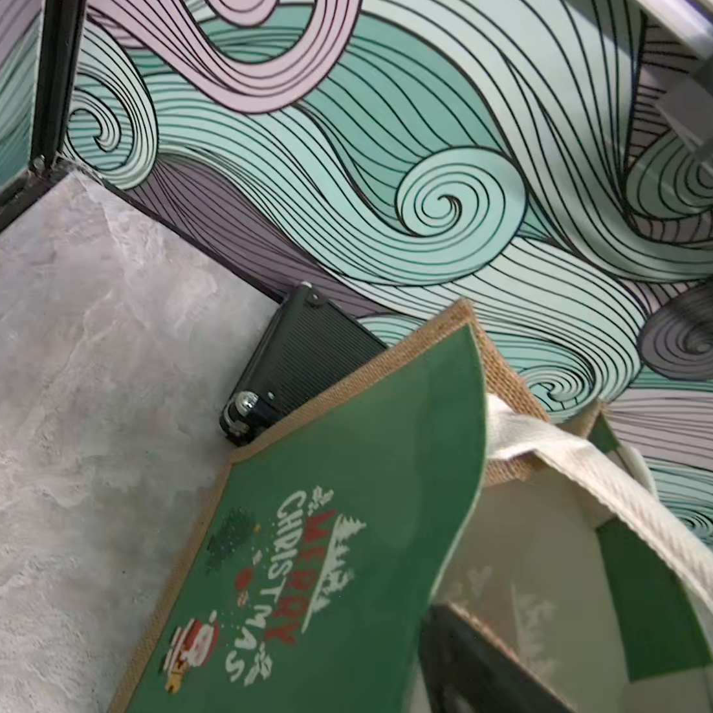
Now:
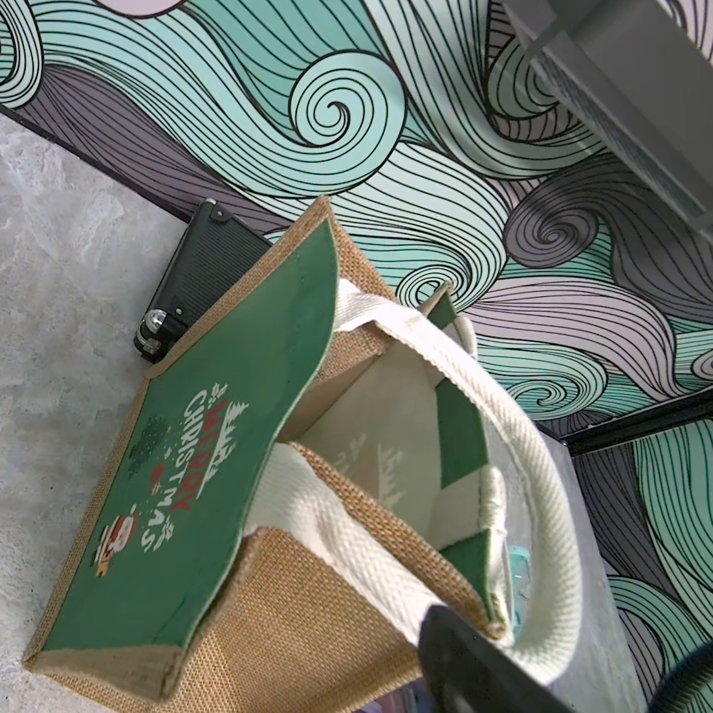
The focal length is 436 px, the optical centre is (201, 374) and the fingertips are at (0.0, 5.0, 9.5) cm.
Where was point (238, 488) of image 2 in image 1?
[382, 656]
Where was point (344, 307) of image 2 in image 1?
[496, 429]
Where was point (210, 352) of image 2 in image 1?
[309, 448]
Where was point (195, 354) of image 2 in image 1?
[289, 446]
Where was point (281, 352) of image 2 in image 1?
[410, 470]
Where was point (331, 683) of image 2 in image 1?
out of view
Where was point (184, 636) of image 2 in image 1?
out of view
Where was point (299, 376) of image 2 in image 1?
[445, 512]
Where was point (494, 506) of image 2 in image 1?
out of view
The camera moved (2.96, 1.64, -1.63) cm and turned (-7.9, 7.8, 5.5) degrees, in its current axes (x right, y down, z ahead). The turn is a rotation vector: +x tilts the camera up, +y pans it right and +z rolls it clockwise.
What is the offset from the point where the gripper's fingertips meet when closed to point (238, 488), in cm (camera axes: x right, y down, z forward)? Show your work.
Match in image 1: (382, 656)
Lens distortion: small
With the camera's turn undone = (382, 656) rotated by (7.9, -7.8, -5.5) degrees = (326, 553)
Parallax in x = 326 - 238 = 88 px
Pixels from centre = 326 - 201 = 125 px
Depth = (focal length * move right - pixels from centre * move ahead) / parallax = (436 * 2.96 - 125 * (-1.63)) / 88 = (1290.56 - (-203.75)) / 88 = 1494.31 / 88 = 17.0 cm
Right of the camera ≈ 1.4 cm
Down from the camera ≈ 4.1 cm
Offset = (right, down, depth) - fingertips = (1.4, 4.1, 17.0) - (0.0, 5.0, 9.5) = (1.4, -0.9, 7.5) cm
Would closing now pinch that exact spot? no
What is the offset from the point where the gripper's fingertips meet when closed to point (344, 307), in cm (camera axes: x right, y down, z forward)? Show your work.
Match in image 1: (496, 429)
Lens distortion: small
With the camera's turn undone = (496, 429) rotated by (7.9, -7.8, -5.5) degrees = (416, 343)
Parallax in x = 416 - 344 = 72 px
Pixels from centre = 416 - 201 = 215 px
Depth = (focal length * move right - pixels from centre * move ahead) / parallax = (436 * 2.96 - 215 * (-1.63)) / 72 = (1290.56 - (-350.45)) / 72 = 1641.01 / 72 = 22.8 cm
Right of the camera ≈ 7.5 cm
Down from the camera ≈ -3.3 cm
Offset = (right, down, depth) - fingertips = (7.5, -3.3, 22.8) - (0.0, 5.0, 9.5) = (7.5, -8.3, 13.3) cm
Would closing now pinch that exact spot? no
